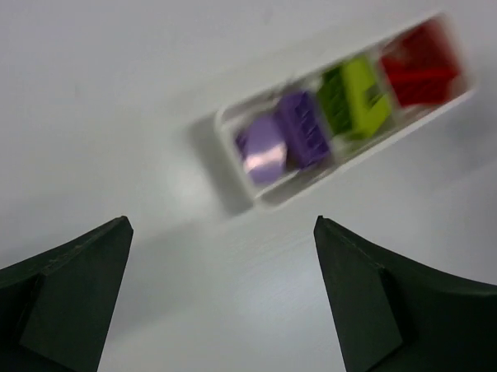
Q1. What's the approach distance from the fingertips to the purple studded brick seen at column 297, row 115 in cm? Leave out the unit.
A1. 14.2

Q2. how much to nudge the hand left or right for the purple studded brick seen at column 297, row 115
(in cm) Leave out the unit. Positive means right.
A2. +6.1

